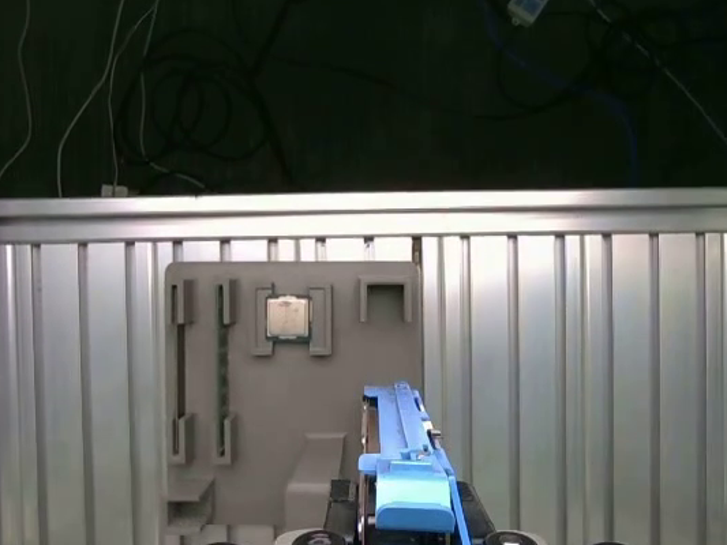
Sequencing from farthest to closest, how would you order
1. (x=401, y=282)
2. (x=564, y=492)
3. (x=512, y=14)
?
(x=512, y=14) > (x=564, y=492) > (x=401, y=282)

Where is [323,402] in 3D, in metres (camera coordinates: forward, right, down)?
(0.438, -0.032, 0.107)

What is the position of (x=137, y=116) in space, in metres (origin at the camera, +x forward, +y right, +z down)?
(1.313, -0.541, -0.372)

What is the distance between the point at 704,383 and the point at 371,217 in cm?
31.5

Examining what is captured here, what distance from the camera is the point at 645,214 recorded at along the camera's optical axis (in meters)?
0.45

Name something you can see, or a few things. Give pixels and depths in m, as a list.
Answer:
- slatted table (621, 372): 0.445 m
- chip (287, 318): 0.429 m
- disk (400, 435): 0.176 m
- grey tray (333, 372): 0.438 m

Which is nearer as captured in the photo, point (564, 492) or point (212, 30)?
point (564, 492)

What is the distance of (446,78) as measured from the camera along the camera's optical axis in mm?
1298

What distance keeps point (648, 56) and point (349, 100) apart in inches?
28.67

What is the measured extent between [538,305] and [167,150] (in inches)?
43.42

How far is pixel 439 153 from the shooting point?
129.5cm

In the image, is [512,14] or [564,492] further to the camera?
[512,14]

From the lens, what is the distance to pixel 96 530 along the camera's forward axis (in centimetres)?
44.7

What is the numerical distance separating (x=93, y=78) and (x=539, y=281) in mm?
1274

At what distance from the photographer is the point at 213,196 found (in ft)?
1.49

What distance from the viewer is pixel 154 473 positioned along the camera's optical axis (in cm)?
44.7

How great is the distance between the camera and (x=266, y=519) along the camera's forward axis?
43.8cm

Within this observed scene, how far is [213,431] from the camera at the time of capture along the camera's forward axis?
1.387ft
